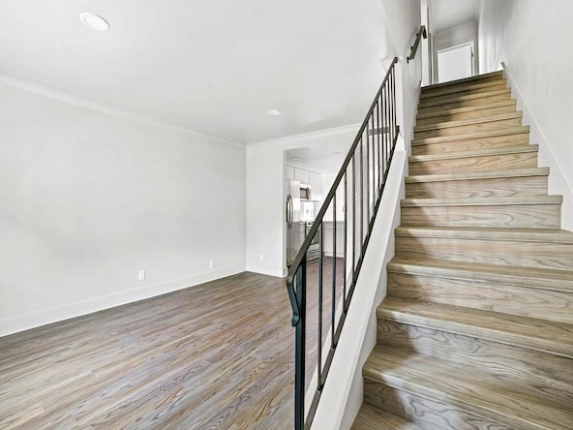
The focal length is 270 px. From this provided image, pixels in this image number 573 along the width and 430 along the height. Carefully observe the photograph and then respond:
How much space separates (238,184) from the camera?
517cm

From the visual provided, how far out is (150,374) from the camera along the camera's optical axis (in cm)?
200

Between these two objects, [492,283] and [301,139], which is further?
[301,139]

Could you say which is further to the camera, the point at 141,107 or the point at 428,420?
the point at 141,107

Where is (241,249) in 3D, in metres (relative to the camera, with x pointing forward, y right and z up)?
(5.22, -0.87, -0.65)

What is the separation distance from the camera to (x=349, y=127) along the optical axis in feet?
13.6

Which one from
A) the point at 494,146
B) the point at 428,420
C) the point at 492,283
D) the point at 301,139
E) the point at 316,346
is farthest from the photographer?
the point at 301,139

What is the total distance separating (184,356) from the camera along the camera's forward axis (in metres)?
2.23

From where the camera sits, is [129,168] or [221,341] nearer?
[221,341]

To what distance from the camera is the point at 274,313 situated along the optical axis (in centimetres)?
317

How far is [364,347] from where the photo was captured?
4.00 ft

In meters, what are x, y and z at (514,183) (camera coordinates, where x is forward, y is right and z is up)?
(1.69, 1.42, 0.20)

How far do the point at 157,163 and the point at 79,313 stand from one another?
206 centimetres

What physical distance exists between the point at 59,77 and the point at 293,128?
2.84 metres

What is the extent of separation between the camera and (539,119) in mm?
1837

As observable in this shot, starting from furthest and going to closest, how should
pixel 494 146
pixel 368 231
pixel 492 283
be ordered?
pixel 494 146, pixel 368 231, pixel 492 283

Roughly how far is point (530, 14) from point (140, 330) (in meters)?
4.34

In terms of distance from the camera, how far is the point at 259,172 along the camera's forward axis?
17.0 ft

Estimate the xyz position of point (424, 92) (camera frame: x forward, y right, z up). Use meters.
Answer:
(3.28, 1.68, 1.50)

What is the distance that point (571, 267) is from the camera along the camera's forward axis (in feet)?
4.29

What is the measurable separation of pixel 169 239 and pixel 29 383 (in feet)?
7.38

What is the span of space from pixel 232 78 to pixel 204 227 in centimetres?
258

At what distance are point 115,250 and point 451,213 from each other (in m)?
3.64
